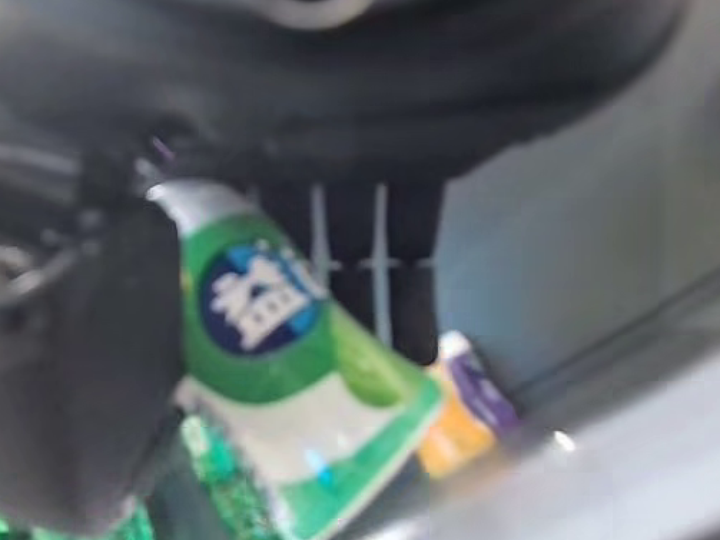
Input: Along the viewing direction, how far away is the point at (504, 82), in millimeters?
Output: Relative to the camera, the point at (504, 82) sits at a depth of 60 millimeters.
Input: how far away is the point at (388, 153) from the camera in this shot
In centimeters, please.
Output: Measured from the camera, the point at (388, 153) is 6.6 centimeters away.
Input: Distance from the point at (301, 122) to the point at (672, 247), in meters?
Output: The real-world distance between the point at (672, 247) and the point at (301, 122) is approximately 0.329 meters.
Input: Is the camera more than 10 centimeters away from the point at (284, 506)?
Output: No.
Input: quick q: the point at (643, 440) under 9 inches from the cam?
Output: Yes.
